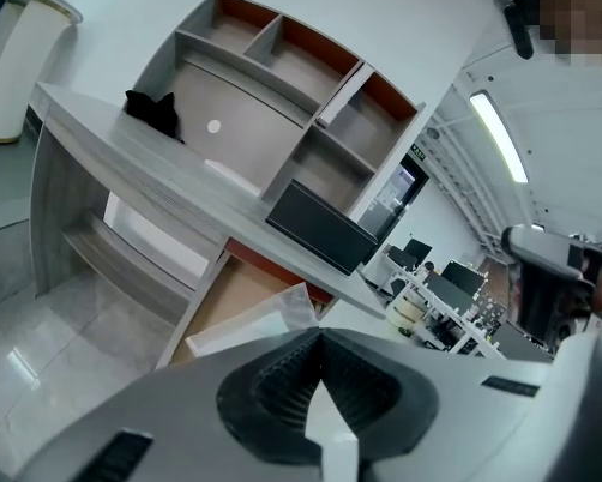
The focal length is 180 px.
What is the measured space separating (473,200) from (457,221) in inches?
26.39

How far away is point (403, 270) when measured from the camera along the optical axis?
2585 mm

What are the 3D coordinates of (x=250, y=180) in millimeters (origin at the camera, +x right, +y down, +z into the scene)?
(-192, -225, 645)

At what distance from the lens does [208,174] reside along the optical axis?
15.91 inches

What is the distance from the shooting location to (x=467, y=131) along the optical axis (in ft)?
5.33

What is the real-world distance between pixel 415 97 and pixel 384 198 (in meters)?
2.97

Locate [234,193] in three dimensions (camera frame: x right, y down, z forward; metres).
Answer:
(-0.152, -0.107, 0.394)

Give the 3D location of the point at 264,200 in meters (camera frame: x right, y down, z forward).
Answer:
(-0.114, -0.124, 0.549)

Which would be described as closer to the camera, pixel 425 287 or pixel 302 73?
pixel 302 73

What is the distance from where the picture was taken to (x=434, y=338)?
212.3cm

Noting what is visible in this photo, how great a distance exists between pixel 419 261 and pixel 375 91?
270.7 centimetres

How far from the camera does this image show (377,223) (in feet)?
11.24

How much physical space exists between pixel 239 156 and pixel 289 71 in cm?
38.0

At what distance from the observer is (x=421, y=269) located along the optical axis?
7.760ft

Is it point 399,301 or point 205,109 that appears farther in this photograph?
point 399,301

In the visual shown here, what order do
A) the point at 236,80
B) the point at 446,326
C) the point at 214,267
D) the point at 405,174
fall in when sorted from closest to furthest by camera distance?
the point at 214,267
the point at 236,80
the point at 446,326
the point at 405,174

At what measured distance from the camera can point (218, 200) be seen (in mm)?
284

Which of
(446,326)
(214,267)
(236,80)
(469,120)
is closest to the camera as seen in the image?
(214,267)

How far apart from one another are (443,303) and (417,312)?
2.312ft

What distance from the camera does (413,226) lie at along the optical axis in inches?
128.53

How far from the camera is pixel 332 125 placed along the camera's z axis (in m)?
0.59

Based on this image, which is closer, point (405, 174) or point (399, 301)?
point (399, 301)

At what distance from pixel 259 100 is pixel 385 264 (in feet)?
11.93
